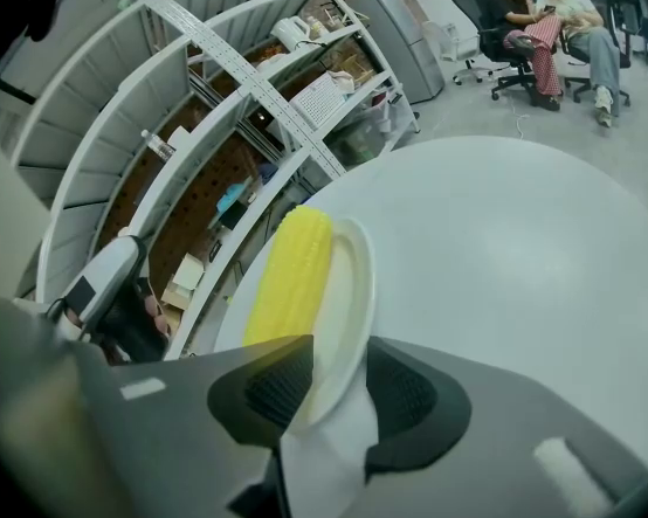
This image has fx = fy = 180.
**Question:** Find the depth of point (x=414, y=235).
**Answer:** about 11.8 centimetres

**Question:** Which is further off, point (x=464, y=302) or point (x=476, y=154)?
**Answer:** point (x=476, y=154)

**Question:** Can you tell me which is farther away, point (x=342, y=187) or point (x=221, y=115)?
**Answer:** point (x=221, y=115)

**Question:** Farther one, point (x=219, y=205) or point (x=328, y=205)?
**Answer:** point (x=219, y=205)

